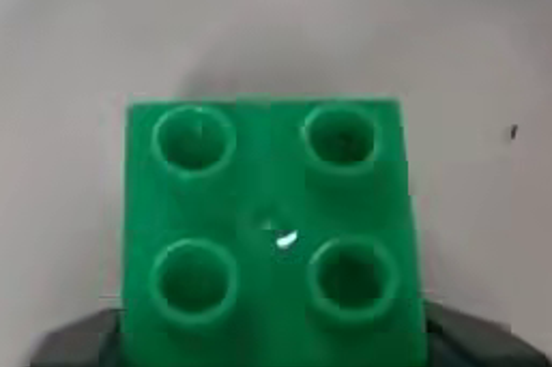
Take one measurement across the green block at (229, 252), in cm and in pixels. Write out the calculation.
Physical size ≈ 3.0 cm
Opposite edges: (121, 252), (417, 252)
Apparent size = 417 − 121 = 296 px
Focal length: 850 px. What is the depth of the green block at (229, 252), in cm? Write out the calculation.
Distance = focal length × physical size ÷ apparent size = 850 × 3.0 ÷ 296 = 8.6 cm
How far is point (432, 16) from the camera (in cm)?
13.0
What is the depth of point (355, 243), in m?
0.084
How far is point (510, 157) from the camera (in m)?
0.119
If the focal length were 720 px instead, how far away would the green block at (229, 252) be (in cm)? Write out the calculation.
Distance = focal length × physical size ÷ apparent size = 720 × 3.0 ÷ 296 = 7.3 cm
